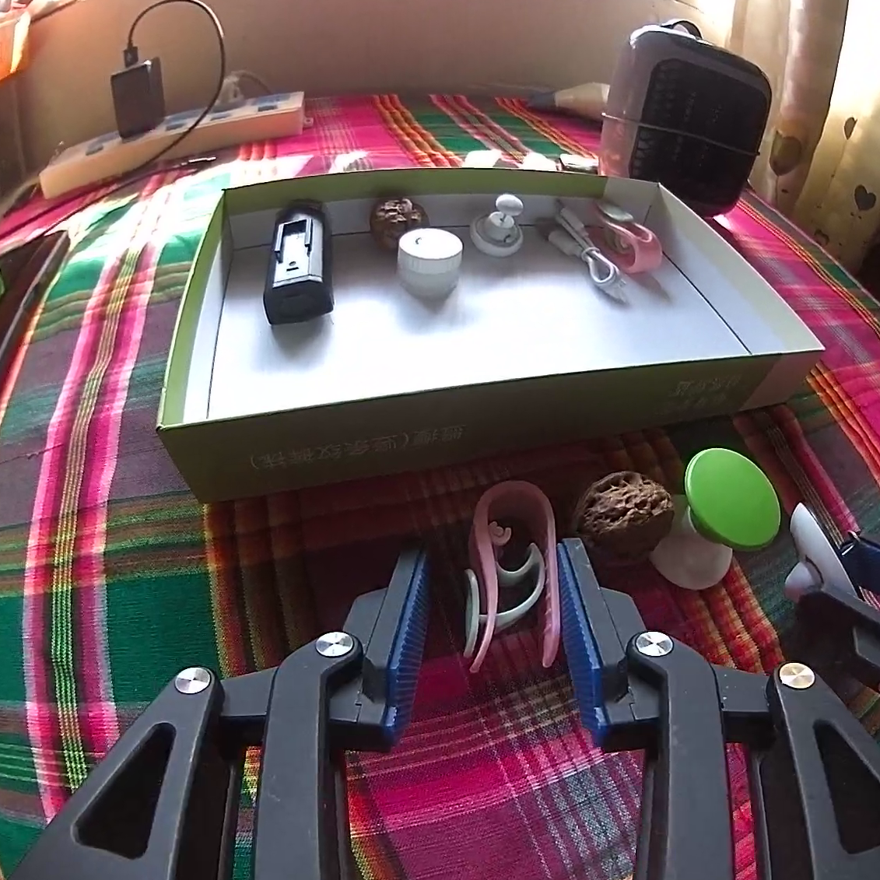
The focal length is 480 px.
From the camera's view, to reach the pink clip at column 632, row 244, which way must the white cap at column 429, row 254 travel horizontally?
right

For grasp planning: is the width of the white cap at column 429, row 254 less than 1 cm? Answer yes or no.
no

